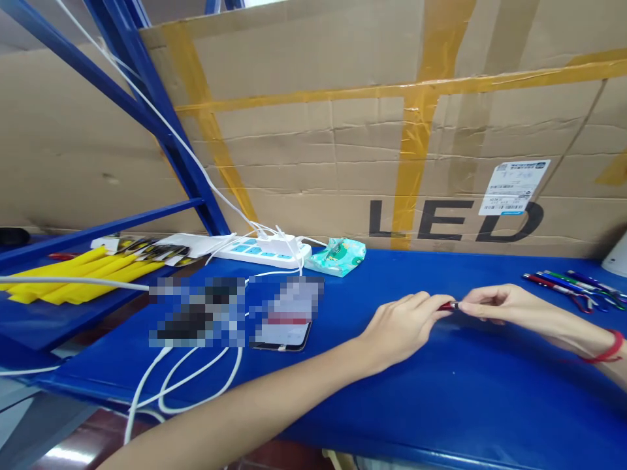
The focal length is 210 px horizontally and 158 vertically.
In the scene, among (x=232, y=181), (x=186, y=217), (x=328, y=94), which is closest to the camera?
(x=328, y=94)

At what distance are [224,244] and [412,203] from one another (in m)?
0.446

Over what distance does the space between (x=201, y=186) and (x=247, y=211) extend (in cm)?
11.6

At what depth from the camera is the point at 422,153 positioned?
34.1 centimetres

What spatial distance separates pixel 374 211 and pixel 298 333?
1.093 feet

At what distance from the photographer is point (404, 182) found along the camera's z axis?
38.5cm

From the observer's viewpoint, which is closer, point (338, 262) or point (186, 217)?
point (338, 262)

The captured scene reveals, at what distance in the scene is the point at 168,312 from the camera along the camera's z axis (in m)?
0.321

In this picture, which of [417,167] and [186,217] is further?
[186,217]

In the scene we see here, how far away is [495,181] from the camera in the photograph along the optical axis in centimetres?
33.5

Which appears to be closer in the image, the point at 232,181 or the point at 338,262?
the point at 338,262

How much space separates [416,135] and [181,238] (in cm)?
63.5

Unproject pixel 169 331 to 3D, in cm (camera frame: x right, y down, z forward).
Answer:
(-20.5, 18.4, 32.3)

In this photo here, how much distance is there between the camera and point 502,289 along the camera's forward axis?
0.225 m

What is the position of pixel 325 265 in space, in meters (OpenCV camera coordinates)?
(0.026, 0.080, 0.413)

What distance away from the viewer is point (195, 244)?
55.3cm

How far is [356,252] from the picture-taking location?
0.456 meters

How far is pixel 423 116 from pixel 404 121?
1.14 inches

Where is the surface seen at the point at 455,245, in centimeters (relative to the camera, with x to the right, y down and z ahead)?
(32.5, 3.2, 43.7)

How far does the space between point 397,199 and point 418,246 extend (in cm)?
16.6

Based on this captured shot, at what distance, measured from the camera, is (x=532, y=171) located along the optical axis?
1.009ft

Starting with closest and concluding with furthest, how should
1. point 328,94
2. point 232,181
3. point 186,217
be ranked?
point 328,94
point 232,181
point 186,217

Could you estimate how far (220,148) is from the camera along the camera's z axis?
0.440m
